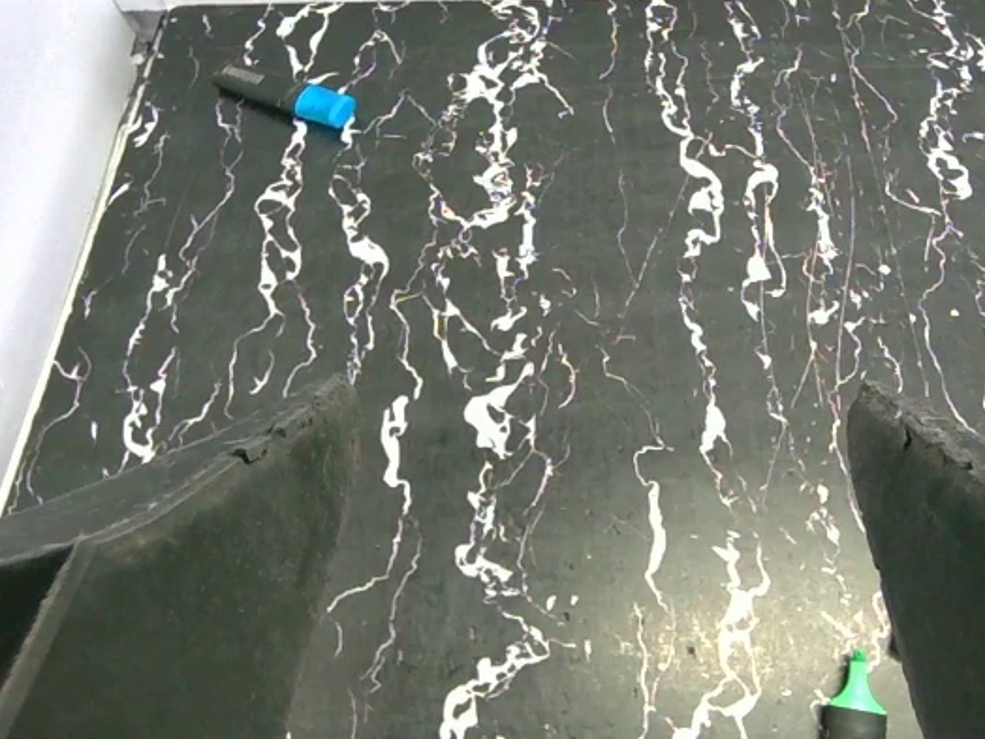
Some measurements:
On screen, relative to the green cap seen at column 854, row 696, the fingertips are higher.
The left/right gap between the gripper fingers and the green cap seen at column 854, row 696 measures 116 mm right.
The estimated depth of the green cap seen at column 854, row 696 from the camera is 383 mm.
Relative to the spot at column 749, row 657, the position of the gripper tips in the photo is higher.
